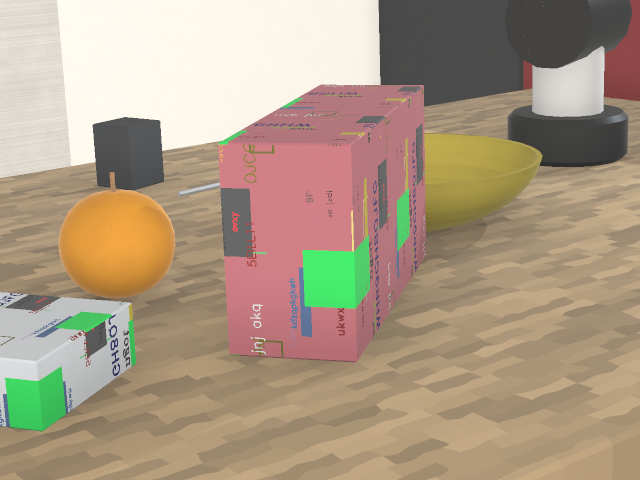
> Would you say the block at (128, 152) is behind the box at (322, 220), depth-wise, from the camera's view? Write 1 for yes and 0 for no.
1
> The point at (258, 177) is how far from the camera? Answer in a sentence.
As far as I can tell, the point at (258, 177) is 0.551 m from the camera.
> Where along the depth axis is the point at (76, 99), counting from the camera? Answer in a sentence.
The z-distance from the camera to the point at (76, 99) is 4.049 m.
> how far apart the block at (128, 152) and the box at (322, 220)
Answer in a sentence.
distance from the block at (128, 152) to the box at (322, 220) is roughly 0.392 m
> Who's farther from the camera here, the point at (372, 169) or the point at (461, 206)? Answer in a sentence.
Of the pair the point at (372, 169) and the point at (461, 206), the one farther out is the point at (461, 206).
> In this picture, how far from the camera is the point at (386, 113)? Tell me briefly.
The depth of the point at (386, 113) is 0.610 m.
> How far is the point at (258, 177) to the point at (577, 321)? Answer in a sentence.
The distance from the point at (258, 177) to the point at (577, 321) is 0.171 m.
